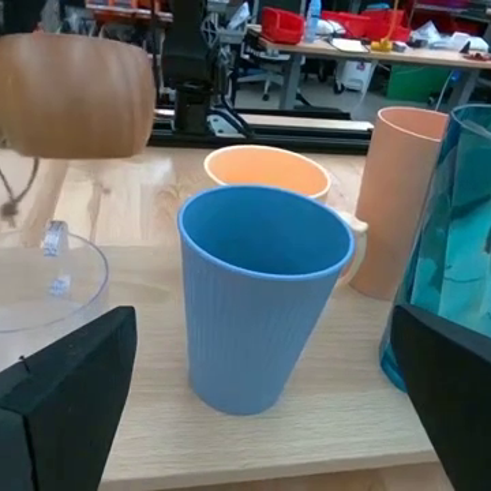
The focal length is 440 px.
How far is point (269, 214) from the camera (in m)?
0.243
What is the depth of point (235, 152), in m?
0.324
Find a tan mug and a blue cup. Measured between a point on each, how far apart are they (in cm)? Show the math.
Tan mug: pixel (71, 87), depth ≈ 22.9 cm
Blue cup: pixel (268, 243), depth ≈ 24.9 cm
Difference in the image plane ≈ 13.2 cm
Depth difference = 24.9 − 22.9 = 2.0 cm
Total distance = √(difference in the image plane² + depth difference²) = √(13.2² + 2.0²) = 13.4 cm
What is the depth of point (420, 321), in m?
0.093
